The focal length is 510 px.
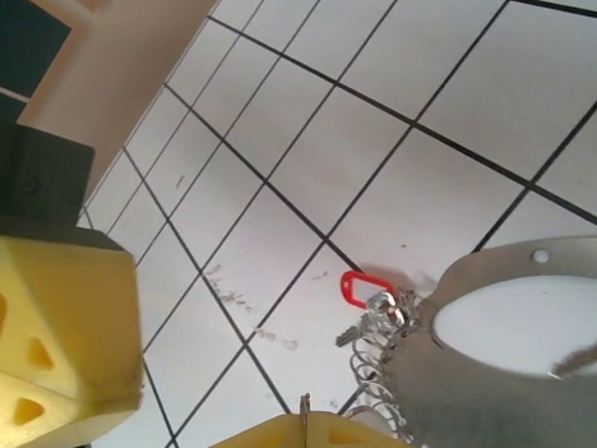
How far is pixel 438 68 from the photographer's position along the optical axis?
1.165 ft

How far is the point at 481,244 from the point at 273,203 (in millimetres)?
185

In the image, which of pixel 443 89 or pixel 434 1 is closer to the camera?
pixel 443 89

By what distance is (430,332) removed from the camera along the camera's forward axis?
281 millimetres

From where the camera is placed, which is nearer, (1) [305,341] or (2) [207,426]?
(1) [305,341]

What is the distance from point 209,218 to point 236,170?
52 mm

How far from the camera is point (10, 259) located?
97 millimetres

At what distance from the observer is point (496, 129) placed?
0.999 ft

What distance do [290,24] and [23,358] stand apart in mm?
471

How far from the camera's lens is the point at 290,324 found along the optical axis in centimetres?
35.3

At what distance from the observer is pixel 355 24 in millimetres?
438

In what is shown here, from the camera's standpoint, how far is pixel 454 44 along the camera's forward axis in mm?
354

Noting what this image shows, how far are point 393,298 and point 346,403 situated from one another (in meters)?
0.070

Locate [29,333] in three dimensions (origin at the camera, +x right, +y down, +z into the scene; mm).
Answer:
(-52, 21, 95)

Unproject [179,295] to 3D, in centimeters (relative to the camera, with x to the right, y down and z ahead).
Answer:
(-10.9, 6.6, 45.7)

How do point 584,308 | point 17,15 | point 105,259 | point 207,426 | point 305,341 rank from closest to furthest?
point 105,259, point 584,308, point 305,341, point 207,426, point 17,15

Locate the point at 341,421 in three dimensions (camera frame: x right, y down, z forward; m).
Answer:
(0.007, 0.033, 0.082)

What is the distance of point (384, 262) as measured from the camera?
32.1cm

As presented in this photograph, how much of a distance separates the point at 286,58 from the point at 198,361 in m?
0.292

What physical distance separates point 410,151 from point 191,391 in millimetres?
248

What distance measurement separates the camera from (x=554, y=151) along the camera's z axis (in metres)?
0.276

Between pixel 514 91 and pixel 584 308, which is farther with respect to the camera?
pixel 514 91

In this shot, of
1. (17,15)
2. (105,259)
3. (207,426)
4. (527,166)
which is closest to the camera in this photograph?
(105,259)
